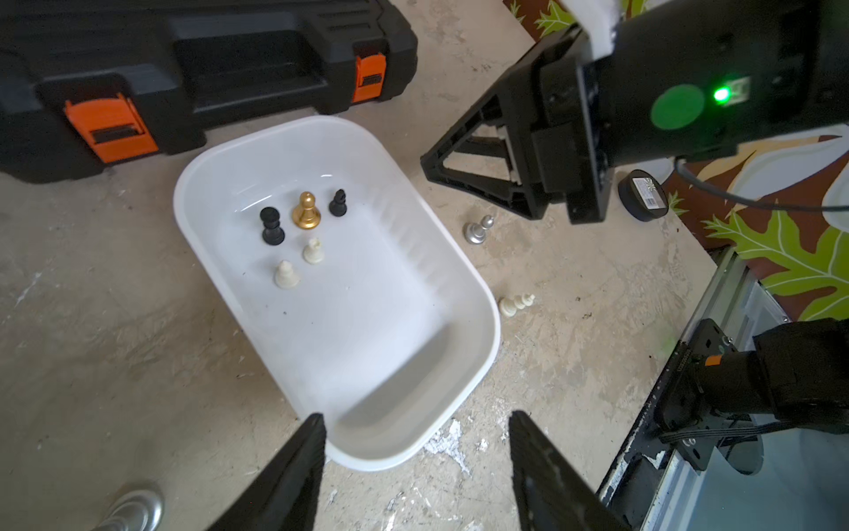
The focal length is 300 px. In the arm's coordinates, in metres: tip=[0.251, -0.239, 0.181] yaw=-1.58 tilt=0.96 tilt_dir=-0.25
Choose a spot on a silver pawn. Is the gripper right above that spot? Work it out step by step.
Silver pawn: at (476, 229)
Where the gripper would land: (353, 421)
Error right in the image ≈ 0.118 m
Error up in the image ≈ 0.182 m
Image right, in the arm's axes = (cos(yaw), sin(yaw)) = (cos(-1.58), sin(-1.58)) = (-0.009, -1.000)
Image up, in the arm's axes = (-sin(yaw), cos(yaw)) = (1.000, -0.009)
Move = error right × image right + error up × image up = 0.118 × (-0.009, -1.000) + 0.182 × (1.000, -0.009) = (0.181, -0.120) m
Goal = tip + move = (0.251, -0.239) + (0.181, -0.120) = (0.432, -0.359) m
Length of the move = √(0.181² + (-0.120)²) = 0.217 m
Lined up (within 0.02 m)? 0.217 ≥ 0.02, so no
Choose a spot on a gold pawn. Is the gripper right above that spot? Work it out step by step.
Gold pawn: at (305, 214)
Where the gripper would land: (353, 421)
Error right in the image ≈ -0.061 m
Error up in the image ≈ 0.158 m
Image right, in the arm's axes = (cos(yaw), sin(yaw)) = (cos(-1.58), sin(-1.58)) = (-0.009, -1.000)
Image up, in the arm's axes = (-sin(yaw), cos(yaw)) = (1.000, -0.009)
Move = error right × image right + error up × image up = -0.061 × (-0.009, -1.000) + 0.158 × (1.000, -0.009) = (0.159, 0.060) m
Goal = tip + move = (0.251, -0.239) + (0.159, 0.060) = (0.410, -0.179) m
Length of the move = √(0.159² + 0.060²) = 0.170 m
Lined up (within 0.02 m)? 0.170 ≥ 0.02, so no
